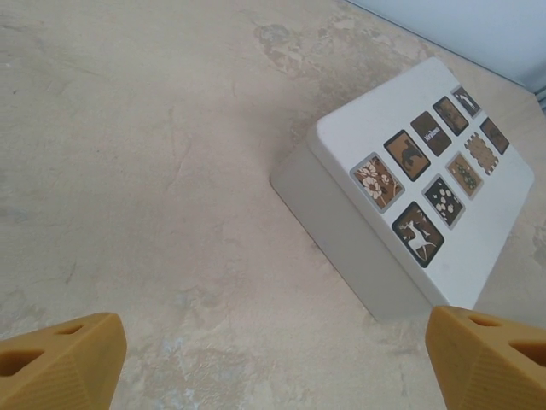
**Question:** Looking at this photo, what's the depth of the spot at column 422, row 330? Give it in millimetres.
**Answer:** 319 millimetres

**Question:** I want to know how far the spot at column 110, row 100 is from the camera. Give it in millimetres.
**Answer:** 274 millimetres

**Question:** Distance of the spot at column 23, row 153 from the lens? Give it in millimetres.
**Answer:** 229 millimetres

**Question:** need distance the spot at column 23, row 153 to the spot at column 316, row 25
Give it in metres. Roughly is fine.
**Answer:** 0.38 metres

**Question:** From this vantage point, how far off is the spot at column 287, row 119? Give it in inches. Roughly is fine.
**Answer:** 14 inches

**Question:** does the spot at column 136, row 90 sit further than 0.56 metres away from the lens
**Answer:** no

